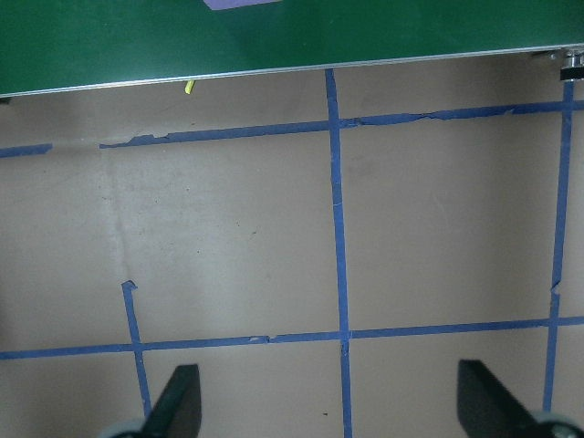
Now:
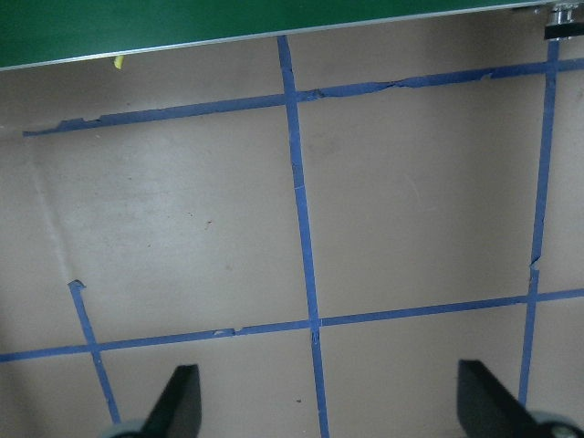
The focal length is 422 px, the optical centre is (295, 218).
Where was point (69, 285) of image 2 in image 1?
[123, 285]
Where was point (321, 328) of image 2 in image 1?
[351, 340]
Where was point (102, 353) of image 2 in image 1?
[144, 353]
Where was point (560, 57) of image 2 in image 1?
[575, 98]
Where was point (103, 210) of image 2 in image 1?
[161, 217]
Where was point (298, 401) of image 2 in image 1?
[325, 414]
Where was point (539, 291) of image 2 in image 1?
[560, 315]
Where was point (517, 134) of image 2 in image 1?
[537, 164]
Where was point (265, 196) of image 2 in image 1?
[306, 211]
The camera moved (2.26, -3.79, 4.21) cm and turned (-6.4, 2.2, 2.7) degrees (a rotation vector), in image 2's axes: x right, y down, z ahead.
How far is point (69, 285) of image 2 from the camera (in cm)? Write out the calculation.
Same point in image 1: (123, 285)
Lens distortion: small
Without the rotation = (123, 285) rotated by (6.4, -2.2, -2.7) degrees = (108, 246)
Shift in x = 108 - 69 = 39 px
Pixels from centre = 108 - 295 = -187 px
Depth = (focal length * move right - pixels from centre * move ahead) / shift = (422 * 2.26 - (-187) * 4.21) / 39 = (953.72 - (-787.27)) / 39 = 1740.99 / 39 = 44.6 cm
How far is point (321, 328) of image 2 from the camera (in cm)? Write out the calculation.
Same point in image 1: (351, 340)
Lens distortion: small
Without the rotation = (351, 340) rotated by (6.4, -2.2, -2.7) degrees = (338, 288)
Shift in y = 288 - 328 = -40 px
Pixels from centre = 288 - 218 = 70 px
Depth = (focal length * move down - pixels from centre * move ahead) / shift = (422 * (-3.79) - 70 * 4.21) / (-40) = (-1599.38 - 294.7) / (-40) = -1894.08 / (-40) = 47.4 cm
